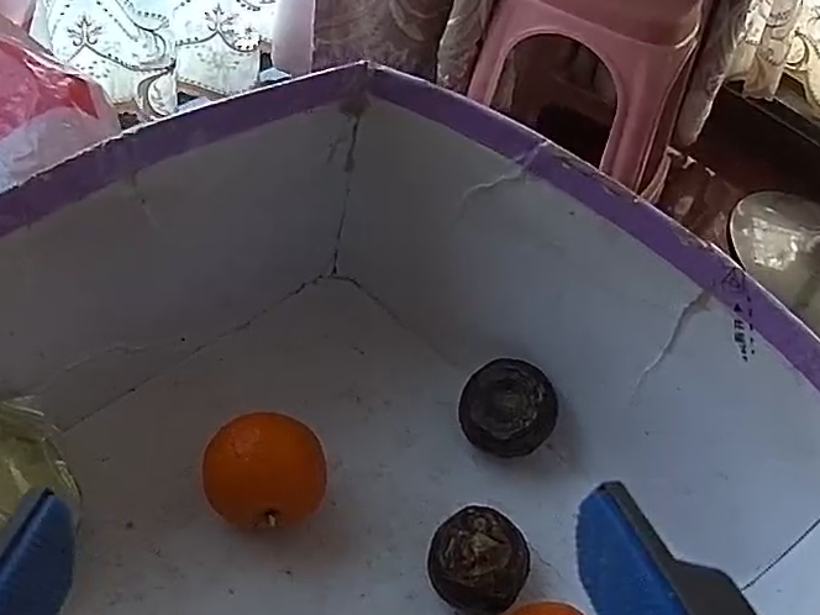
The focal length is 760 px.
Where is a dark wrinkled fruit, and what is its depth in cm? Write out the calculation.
Pixel: (505, 399)
Endpoints: (465, 386), (552, 430)
Apparent span = √((552 − 465)² + (430 − 386)²) = 97 px
Real span ≈ 3.9 cm
Distance = focal length × real span ÷ apparent span = 760 × 3.9 ÷ 97 = 30.6 cm
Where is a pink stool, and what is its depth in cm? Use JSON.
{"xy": [629, 9], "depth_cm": 93.6}
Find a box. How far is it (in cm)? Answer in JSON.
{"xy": [320, 248], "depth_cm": 34.8}
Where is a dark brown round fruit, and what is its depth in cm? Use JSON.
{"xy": [478, 555], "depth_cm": 25.1}
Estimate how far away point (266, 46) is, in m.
1.214
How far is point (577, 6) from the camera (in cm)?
95.7
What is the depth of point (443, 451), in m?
0.304
